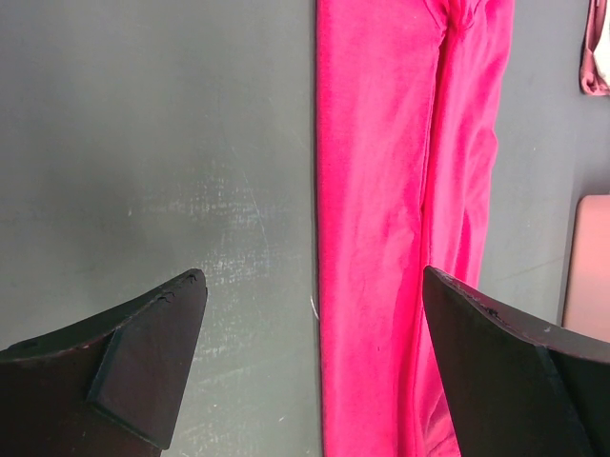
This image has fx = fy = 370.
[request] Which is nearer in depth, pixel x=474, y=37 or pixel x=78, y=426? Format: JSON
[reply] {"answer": "pixel x=78, y=426"}
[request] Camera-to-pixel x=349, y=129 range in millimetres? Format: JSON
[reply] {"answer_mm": 225}
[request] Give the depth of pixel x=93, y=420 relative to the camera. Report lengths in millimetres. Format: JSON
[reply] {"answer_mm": 75}
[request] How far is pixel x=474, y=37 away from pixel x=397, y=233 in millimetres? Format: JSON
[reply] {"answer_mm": 161}
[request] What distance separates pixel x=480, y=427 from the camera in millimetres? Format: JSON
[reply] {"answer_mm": 96}
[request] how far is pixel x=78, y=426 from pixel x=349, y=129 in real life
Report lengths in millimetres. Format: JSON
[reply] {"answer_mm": 195}
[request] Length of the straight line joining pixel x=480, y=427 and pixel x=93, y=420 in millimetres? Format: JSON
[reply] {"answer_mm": 92}
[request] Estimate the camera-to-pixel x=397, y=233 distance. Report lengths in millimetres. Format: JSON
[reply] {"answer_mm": 270}
